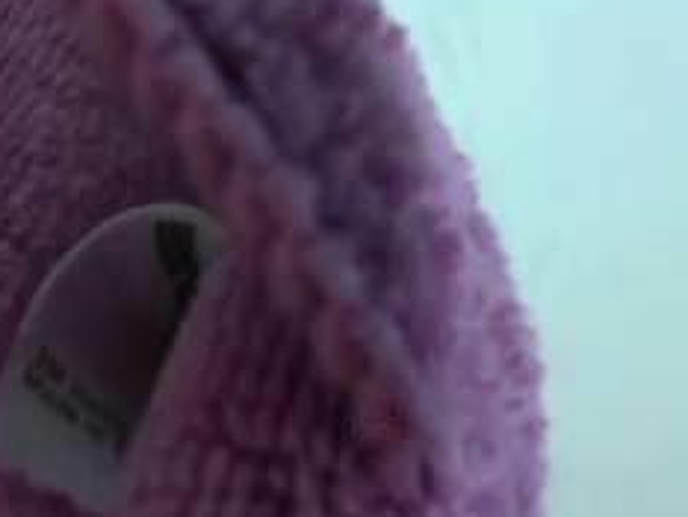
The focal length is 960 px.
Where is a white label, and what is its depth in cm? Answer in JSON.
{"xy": [113, 299], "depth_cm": 8.2}
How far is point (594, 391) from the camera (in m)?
0.56
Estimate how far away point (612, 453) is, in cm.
59.0
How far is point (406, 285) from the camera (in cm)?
7.6
